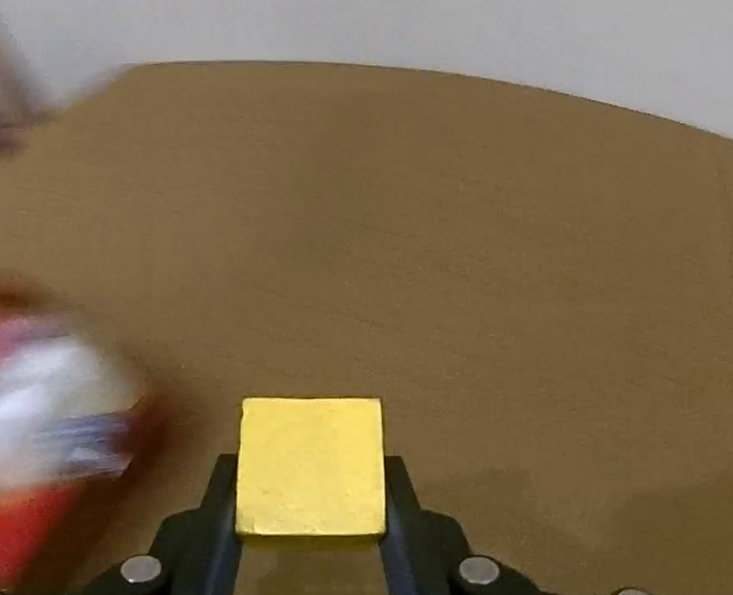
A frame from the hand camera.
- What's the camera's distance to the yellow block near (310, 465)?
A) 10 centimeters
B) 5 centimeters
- A)
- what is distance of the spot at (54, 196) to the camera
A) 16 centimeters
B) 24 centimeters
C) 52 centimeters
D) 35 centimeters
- D)
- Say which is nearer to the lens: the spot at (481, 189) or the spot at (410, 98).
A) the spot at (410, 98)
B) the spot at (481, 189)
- B)
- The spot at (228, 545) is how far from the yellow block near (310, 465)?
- 2 centimeters.
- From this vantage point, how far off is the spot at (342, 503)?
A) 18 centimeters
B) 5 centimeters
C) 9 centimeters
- C)
